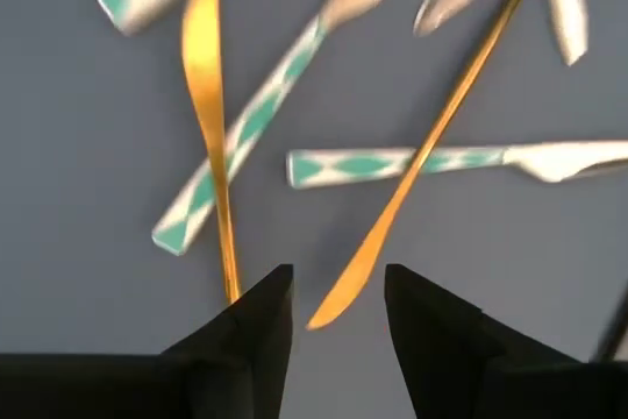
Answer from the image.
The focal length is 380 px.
- Between the thin gold utensil at 355,275 and the green-and-white-handled knife at 557,162, which sits closer to the tool tip?
- the thin gold utensil
